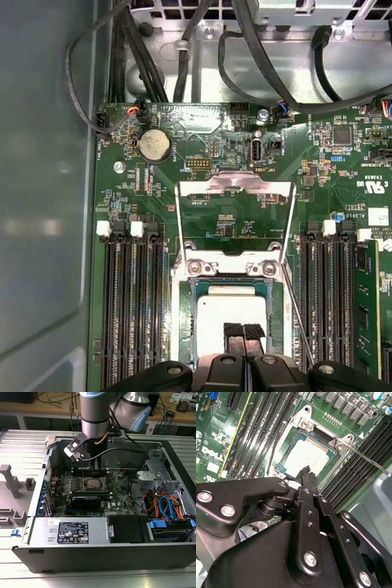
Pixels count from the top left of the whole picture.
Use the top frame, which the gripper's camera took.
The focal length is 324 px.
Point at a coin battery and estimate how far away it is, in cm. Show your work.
Position in the image: (153, 145)
Endpoints: (154, 129), (154, 162)
Size in pixels = 162 - 129 = 33 px
Actual size ≈ 2.2 cm
Depth = focal length × actual size / size in pixels = 324 × 2.2 / 33 = 21.6 cm
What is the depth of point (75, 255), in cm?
19.3
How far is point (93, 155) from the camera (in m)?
0.213
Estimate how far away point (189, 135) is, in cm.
21.4
